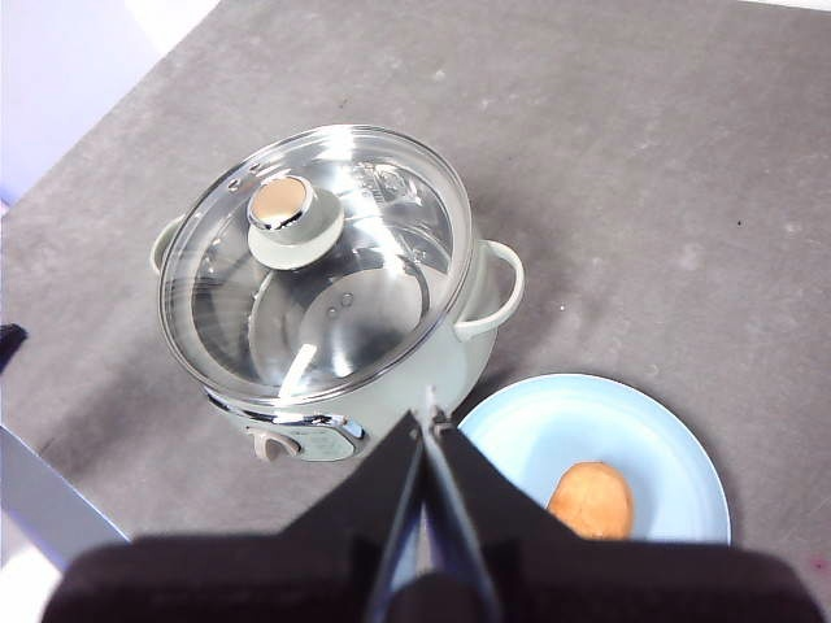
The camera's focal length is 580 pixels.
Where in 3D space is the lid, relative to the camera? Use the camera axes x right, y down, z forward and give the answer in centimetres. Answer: (-10.8, -1.1, 54.4)
